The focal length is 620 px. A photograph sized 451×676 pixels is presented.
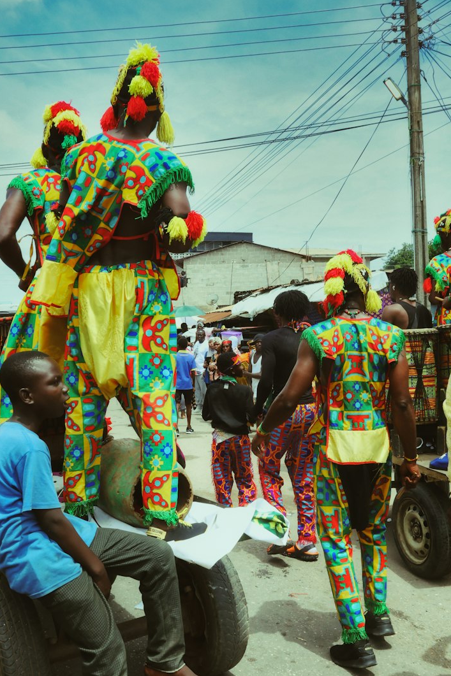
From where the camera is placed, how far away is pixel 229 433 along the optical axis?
17.5 ft

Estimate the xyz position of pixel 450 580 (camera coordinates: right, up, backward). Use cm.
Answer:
(159, -171, -436)

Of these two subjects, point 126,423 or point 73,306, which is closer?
point 73,306

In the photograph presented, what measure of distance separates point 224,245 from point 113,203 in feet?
118

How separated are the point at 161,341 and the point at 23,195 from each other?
130cm

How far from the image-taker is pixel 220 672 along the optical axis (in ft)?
9.76

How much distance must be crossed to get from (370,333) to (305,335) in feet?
1.18

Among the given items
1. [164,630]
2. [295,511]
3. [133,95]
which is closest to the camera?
[164,630]

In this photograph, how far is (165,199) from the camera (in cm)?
299

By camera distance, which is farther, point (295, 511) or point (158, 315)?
point (295, 511)

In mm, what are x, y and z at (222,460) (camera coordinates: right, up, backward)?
(-28, -1079, -5433)

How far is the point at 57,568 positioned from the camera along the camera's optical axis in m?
2.29

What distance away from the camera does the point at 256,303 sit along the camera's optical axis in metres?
20.4

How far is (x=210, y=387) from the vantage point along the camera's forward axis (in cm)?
554

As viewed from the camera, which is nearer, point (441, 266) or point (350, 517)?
point (350, 517)

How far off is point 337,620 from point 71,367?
230 cm

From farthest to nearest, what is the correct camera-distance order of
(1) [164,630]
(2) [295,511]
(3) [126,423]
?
(3) [126,423] > (2) [295,511] > (1) [164,630]

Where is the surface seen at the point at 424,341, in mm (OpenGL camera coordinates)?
(1553, -24, -4835)

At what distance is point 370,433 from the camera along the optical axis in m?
3.34

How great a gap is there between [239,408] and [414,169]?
9.14 metres

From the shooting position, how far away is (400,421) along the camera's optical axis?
3442mm

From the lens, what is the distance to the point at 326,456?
11.2 feet

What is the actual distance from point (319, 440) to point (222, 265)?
114 feet
